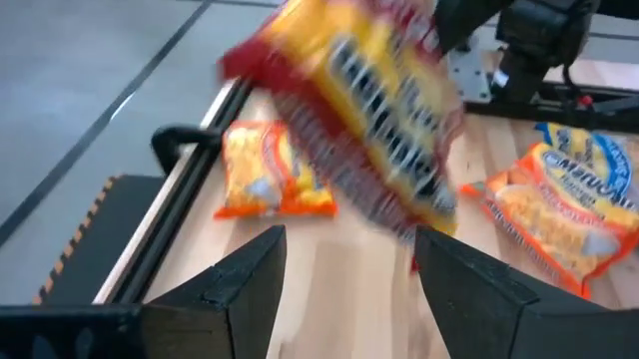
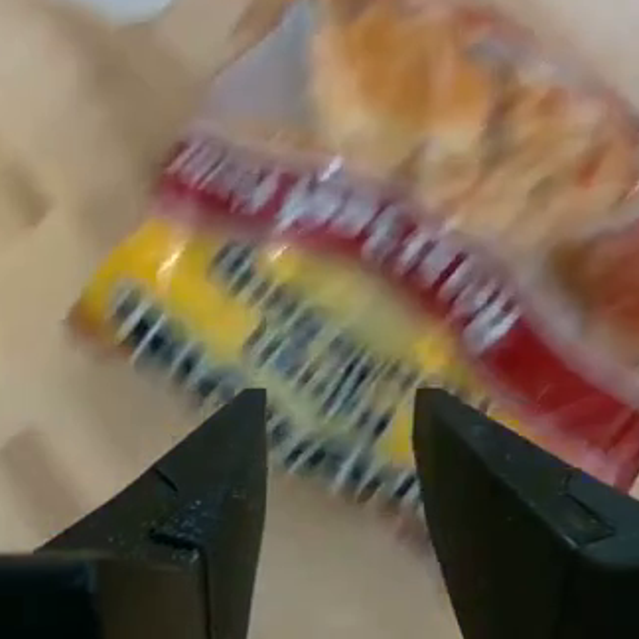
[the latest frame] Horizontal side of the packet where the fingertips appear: left
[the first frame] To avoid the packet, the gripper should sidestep left.
